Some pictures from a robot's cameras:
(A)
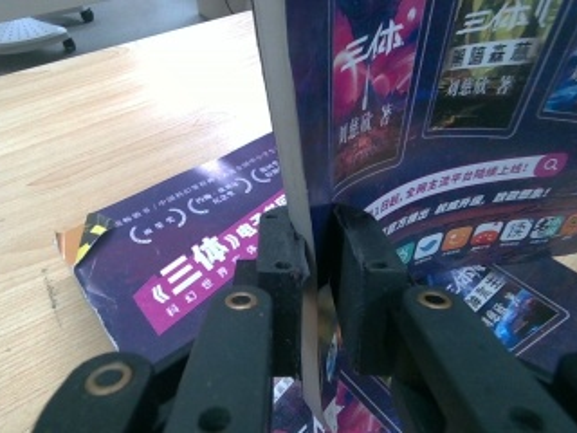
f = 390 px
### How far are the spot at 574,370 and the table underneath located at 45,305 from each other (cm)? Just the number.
22.0

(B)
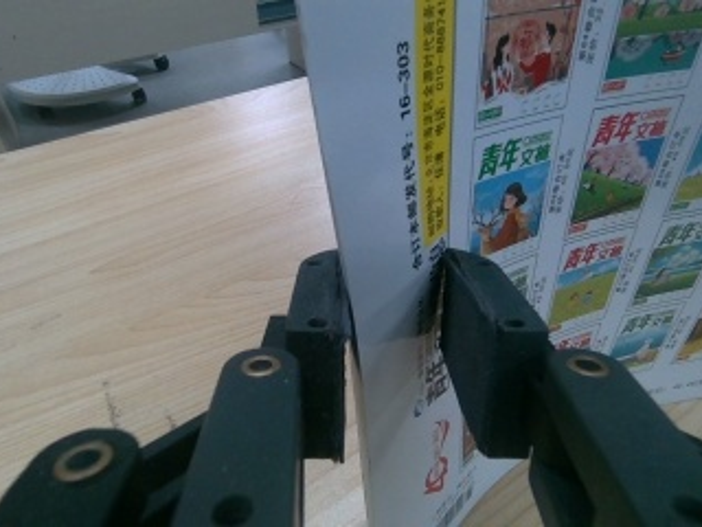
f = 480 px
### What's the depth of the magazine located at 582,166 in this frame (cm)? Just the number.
10.9

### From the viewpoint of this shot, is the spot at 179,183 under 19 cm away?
no

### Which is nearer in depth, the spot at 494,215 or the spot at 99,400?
spot at 494,215

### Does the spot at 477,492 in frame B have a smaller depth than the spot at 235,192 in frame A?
yes

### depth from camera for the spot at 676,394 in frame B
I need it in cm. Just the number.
20.1

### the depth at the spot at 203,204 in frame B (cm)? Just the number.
31.1

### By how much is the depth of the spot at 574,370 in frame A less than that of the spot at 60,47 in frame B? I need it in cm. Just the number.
114.1

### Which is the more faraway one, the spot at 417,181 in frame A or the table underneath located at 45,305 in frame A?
table underneath located at 45,305 in frame A

